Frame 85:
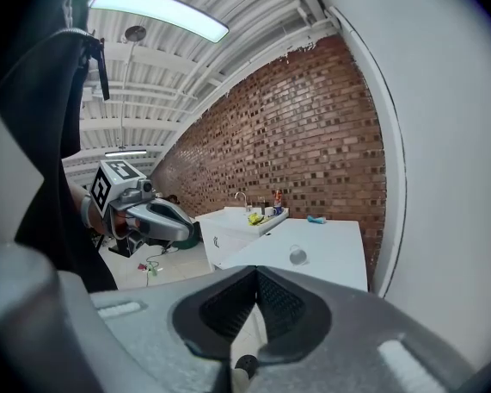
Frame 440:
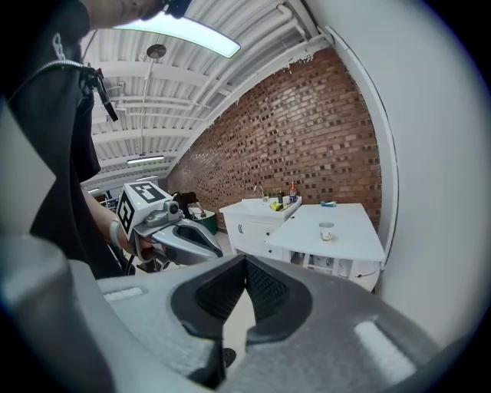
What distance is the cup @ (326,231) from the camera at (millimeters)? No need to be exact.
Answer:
486
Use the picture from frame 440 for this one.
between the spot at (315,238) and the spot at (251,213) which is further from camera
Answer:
spot at (251,213)
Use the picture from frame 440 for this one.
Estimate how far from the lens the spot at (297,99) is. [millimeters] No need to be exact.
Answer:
1032
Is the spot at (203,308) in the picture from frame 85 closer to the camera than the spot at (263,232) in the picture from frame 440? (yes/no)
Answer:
yes
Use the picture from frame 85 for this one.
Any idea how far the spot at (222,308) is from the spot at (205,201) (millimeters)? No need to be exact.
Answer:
2356
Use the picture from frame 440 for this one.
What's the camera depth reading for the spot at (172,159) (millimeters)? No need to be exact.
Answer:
4608
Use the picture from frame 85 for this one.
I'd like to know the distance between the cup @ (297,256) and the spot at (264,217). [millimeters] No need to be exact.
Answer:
680
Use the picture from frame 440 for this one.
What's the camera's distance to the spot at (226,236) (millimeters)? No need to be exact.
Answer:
2521
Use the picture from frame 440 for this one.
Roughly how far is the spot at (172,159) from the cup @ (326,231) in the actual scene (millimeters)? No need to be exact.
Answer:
5820
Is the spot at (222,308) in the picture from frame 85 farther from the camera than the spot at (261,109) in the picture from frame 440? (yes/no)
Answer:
no
